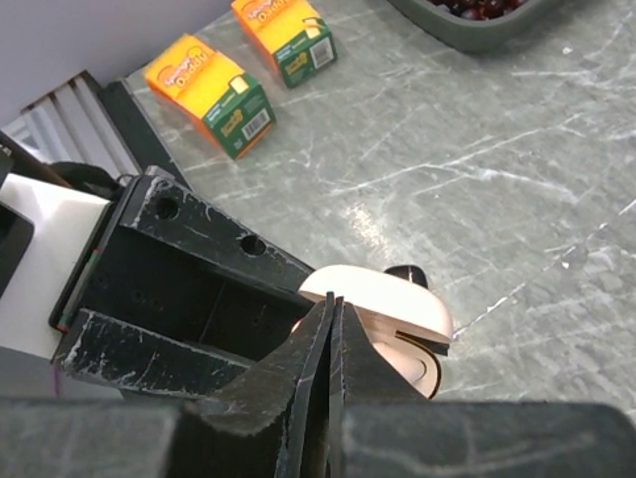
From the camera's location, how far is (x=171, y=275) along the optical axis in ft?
0.651

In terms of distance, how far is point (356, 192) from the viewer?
0.553 m

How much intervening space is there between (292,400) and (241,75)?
0.523 meters

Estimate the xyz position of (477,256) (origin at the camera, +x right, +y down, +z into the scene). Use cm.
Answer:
(15.7, 1.7, 49.9)

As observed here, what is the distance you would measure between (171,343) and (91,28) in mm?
603

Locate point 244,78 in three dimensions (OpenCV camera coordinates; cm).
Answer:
(-7.7, -16.9, 55.5)

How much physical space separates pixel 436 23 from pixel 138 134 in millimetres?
375

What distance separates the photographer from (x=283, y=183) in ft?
1.886

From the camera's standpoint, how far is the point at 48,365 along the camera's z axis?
0.544m

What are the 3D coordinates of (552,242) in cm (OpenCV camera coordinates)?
(22.8, 0.4, 48.9)

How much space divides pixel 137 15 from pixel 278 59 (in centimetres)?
22.1

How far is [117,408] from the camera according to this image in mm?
35

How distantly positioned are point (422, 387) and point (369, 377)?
0.275ft

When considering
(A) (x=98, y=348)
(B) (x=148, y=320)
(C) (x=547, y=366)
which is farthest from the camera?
(C) (x=547, y=366)

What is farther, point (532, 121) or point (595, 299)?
point (532, 121)

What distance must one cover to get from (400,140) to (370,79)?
9.2cm

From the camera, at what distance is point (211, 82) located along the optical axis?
56.2 centimetres

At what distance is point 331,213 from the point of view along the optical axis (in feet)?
1.800

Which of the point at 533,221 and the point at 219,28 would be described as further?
the point at 219,28

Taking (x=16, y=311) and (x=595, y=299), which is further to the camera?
(x=595, y=299)

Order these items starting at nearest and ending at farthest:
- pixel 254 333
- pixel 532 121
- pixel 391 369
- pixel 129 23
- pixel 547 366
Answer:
pixel 391 369, pixel 254 333, pixel 547 366, pixel 532 121, pixel 129 23

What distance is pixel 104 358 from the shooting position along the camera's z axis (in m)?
0.171

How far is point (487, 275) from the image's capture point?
0.489 meters
